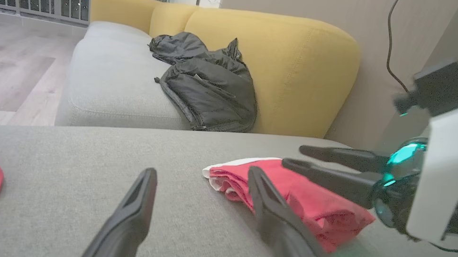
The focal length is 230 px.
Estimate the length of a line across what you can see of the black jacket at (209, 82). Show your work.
Physical span ~ 29.8 cm
Endpoints: (162, 91), (251, 75)
Span in pixels = sqrt((251 - 162)**2 + (91 - 75)**2) = 90 px
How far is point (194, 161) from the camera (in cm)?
36.8
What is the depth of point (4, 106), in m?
1.12
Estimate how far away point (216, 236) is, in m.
0.25
